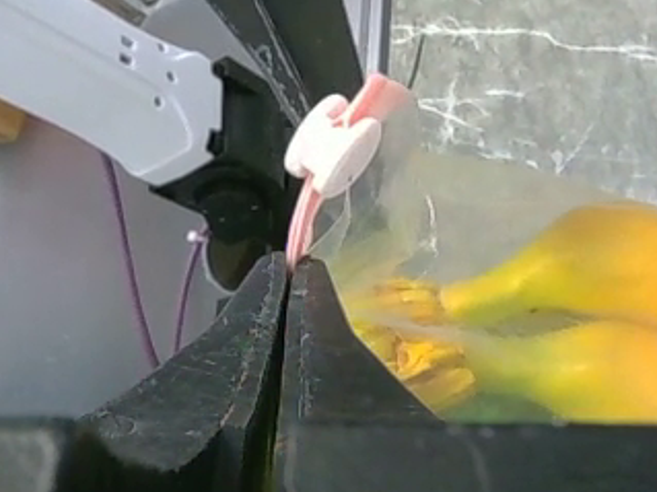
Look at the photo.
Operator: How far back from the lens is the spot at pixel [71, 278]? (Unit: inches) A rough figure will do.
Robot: 29
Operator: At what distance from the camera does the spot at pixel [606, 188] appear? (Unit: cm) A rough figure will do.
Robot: 46
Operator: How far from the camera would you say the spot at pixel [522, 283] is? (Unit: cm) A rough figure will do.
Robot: 22
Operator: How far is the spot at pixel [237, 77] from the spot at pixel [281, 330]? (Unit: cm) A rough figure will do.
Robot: 37
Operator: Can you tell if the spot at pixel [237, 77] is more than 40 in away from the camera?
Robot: No
